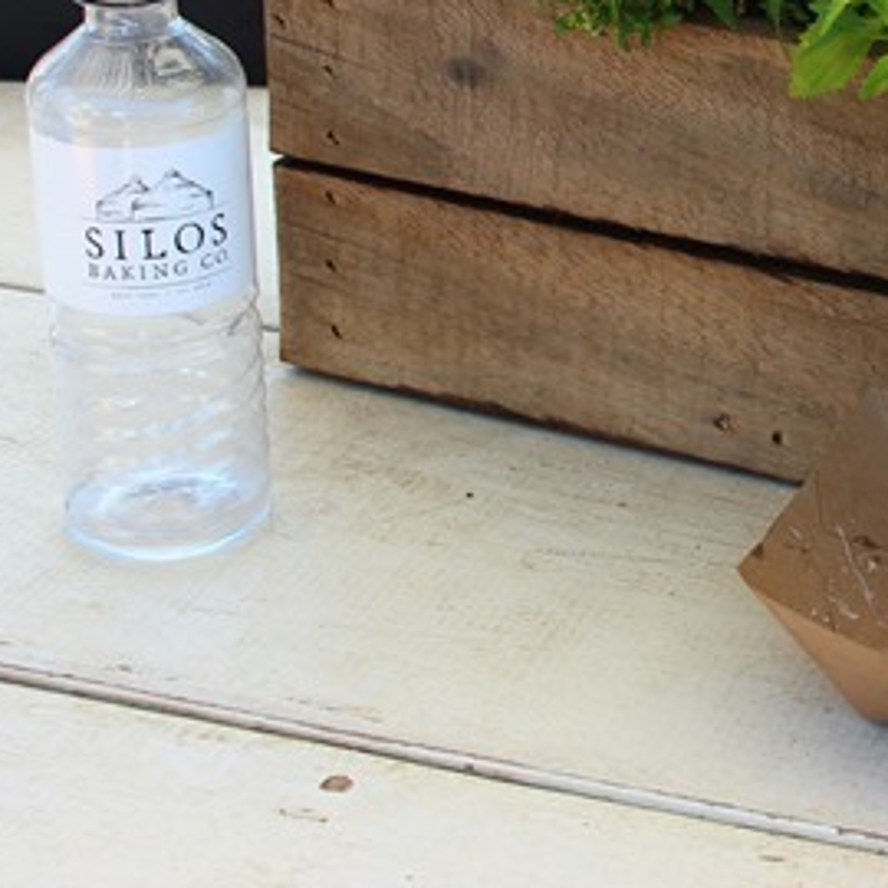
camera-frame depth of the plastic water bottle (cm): 116.9
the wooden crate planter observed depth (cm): 126.1
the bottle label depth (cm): 116.9
